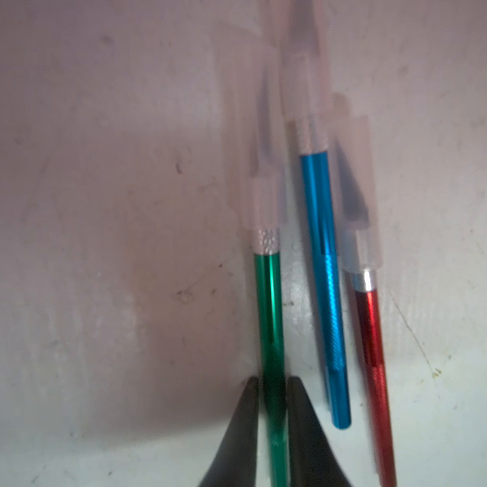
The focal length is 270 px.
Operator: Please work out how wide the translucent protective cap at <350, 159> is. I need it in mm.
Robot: 13
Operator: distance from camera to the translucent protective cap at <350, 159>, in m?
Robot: 0.078
